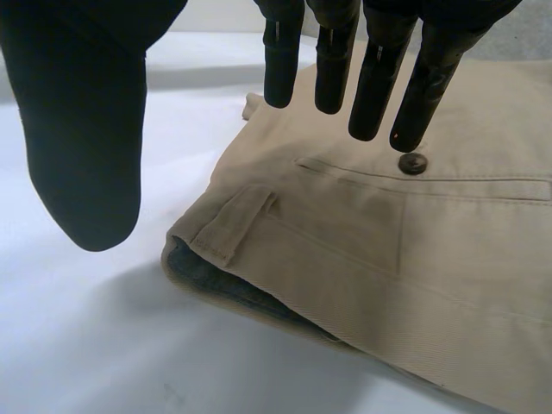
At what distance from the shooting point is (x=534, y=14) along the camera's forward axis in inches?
21.99

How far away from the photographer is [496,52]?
608 mm

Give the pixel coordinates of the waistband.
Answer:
(260, 260)
